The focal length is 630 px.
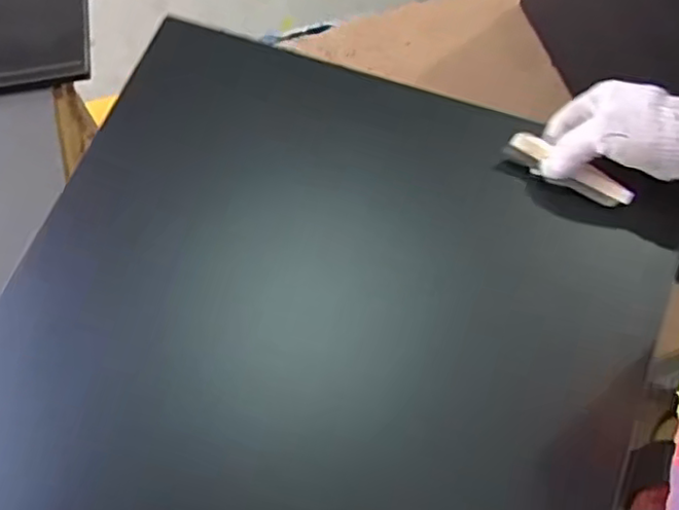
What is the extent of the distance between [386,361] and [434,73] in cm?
100.6

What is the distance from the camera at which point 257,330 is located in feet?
2.427

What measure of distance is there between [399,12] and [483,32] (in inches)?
8.52

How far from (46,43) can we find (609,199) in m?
0.602

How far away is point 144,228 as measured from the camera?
0.660m

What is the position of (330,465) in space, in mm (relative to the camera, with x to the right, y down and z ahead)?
(-11, 255, 765)

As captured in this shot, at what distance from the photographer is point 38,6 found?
71.9cm

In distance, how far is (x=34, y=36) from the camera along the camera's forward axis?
0.703m

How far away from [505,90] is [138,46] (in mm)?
972

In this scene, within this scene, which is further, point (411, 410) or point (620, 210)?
point (411, 410)

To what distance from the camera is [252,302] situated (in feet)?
2.392

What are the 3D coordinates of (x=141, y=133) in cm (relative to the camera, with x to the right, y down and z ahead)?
(-18.9, -11.6, 60.3)

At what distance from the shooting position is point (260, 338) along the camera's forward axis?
0.743 metres

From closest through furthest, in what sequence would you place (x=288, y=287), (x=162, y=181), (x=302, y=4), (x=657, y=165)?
(x=657, y=165), (x=162, y=181), (x=288, y=287), (x=302, y=4)

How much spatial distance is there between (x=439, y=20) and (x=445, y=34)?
0.153 feet

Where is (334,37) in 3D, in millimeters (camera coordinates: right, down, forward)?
(-11, -540, 1569)

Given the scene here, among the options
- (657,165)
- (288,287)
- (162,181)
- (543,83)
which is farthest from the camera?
(543,83)

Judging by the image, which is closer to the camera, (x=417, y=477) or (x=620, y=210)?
(x=620, y=210)

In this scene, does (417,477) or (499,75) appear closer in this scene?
(417,477)

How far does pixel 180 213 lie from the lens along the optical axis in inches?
26.08

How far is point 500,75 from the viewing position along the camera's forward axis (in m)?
1.542

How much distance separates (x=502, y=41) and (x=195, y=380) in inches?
47.96

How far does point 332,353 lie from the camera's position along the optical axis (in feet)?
2.488
